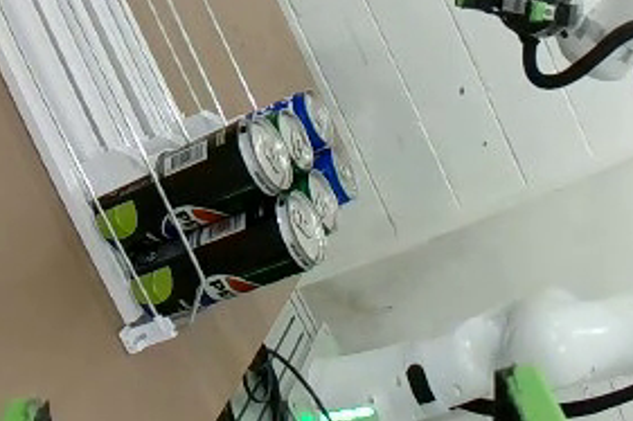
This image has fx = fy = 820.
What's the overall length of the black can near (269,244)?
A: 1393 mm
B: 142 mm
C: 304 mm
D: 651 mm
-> B
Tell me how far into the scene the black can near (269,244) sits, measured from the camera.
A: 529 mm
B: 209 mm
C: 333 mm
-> A
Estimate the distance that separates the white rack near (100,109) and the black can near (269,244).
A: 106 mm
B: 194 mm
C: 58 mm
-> B
